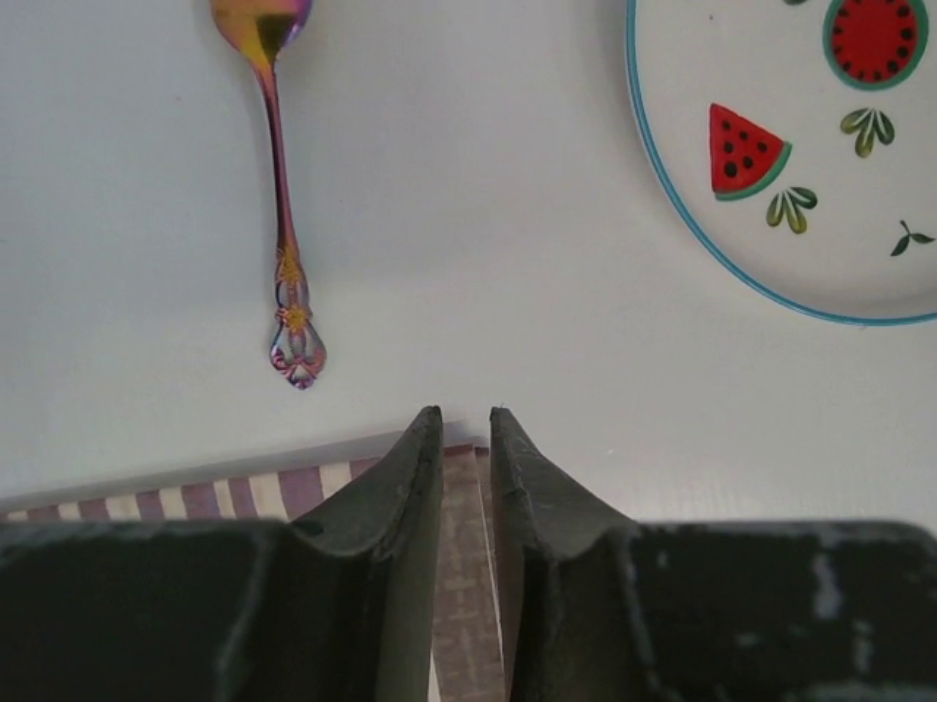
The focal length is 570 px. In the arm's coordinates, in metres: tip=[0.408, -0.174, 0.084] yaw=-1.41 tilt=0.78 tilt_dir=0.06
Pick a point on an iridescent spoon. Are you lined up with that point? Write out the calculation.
Iridescent spoon: pixel (258, 28)
Where the gripper would land if lowered straight down: (449, 382)
Offset right in the picture ≈ -0.062 m
Offset up in the picture ≈ 0.120 m
Picture right, in the arm's axes = (cos(yaw), sin(yaw)) = (cos(-1.41), sin(-1.41)) = (0.160, -0.987)
Picture up, in the arm's axes = (-sin(yaw), cos(yaw)) = (0.987, 0.160)
Move = offset right × picture right + offset up × picture up = -0.062 × (0.160, -0.987) + 0.120 × (0.987, 0.160) = (0.109, 0.080) m
Goal = tip + move = (0.408, -0.174) + (0.109, 0.080) = (0.517, -0.094) m
Distance to move = √(0.109² + 0.080²) = 0.135 m
Lined up (within 0.02 m)? 0.135 ≥ 0.02, so no
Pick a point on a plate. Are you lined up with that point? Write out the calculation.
Plate: pixel (785, 113)
Where the gripper would land if lowered straight down: (449, 382)
Offset right in the picture ≈ 0.127 m
Offset up in the picture ≈ 0.101 m
Picture right, in the arm's axes = (cos(yaw), sin(yaw)) = (cos(-1.41), sin(-1.41)) = (0.160, -0.987)
Picture up, in the arm's axes = (-sin(yaw), cos(yaw)) = (0.987, 0.160)
Move = offset right × picture right + offset up × picture up = 0.127 × (0.160, -0.987) + 0.101 × (0.987, 0.160) = (0.120, -0.109) m
Goal = tip + move = (0.408, -0.174) + (0.120, -0.109) = (0.528, -0.283) m
Distance to move = √(0.120² + (-0.109)²) = 0.162 m
Lined up (within 0.02 m)? 0.162 ≥ 0.02, so no
